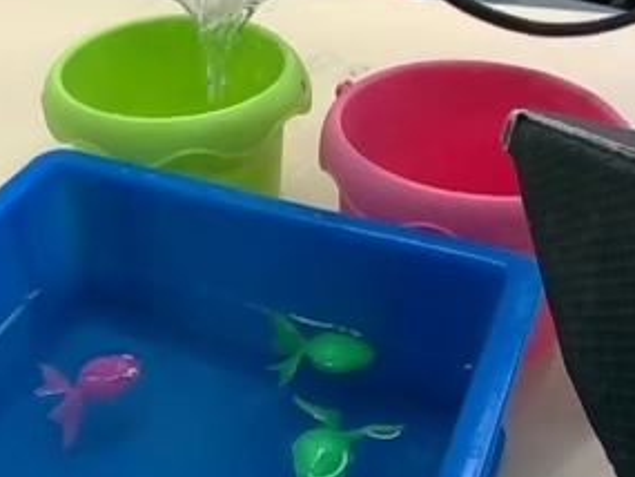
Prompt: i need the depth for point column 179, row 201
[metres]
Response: 0.313

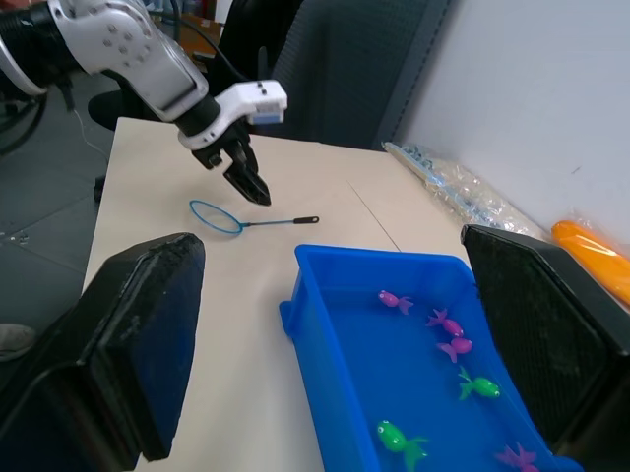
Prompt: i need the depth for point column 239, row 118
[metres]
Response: 0.400

